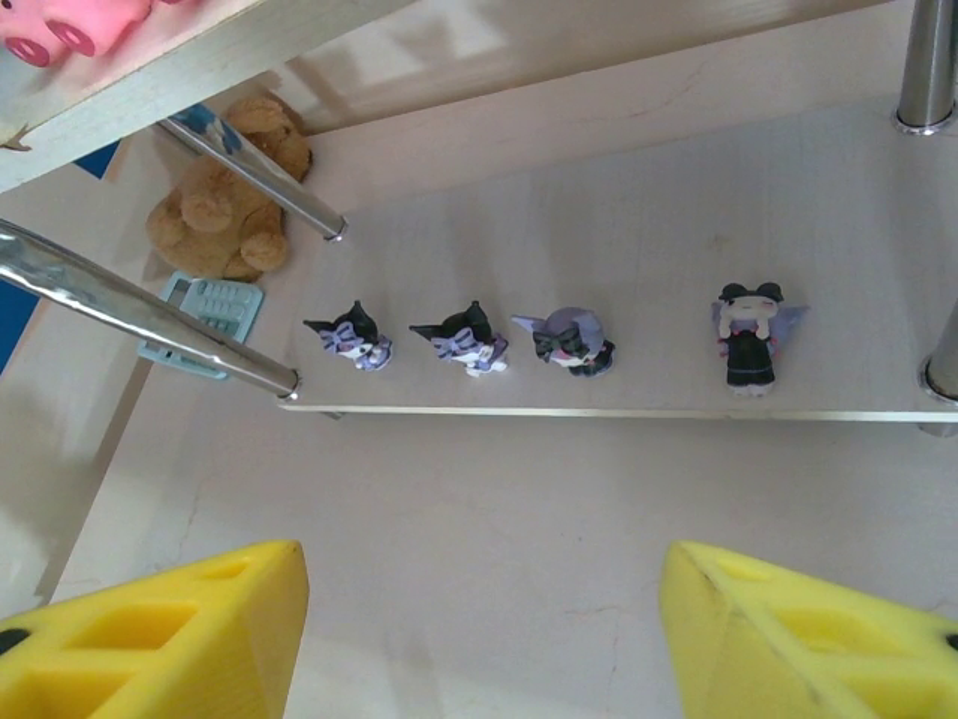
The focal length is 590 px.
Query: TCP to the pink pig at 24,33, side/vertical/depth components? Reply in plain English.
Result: 15.5 cm left, 8.2 cm up and 15.5 cm forward from the fingertips.
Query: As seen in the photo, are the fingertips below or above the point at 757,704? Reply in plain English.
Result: The fingertips appear above the point at 757,704 in the photo.
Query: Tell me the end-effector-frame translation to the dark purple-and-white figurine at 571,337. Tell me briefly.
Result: You'd move 5.0 cm right, 6.6 cm down and 23.3 cm forward.
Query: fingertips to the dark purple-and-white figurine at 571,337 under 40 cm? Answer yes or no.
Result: Yes
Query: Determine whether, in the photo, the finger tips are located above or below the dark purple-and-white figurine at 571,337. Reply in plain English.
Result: The finger tips appear below the dark purple-and-white figurine at 571,337 in the photo.
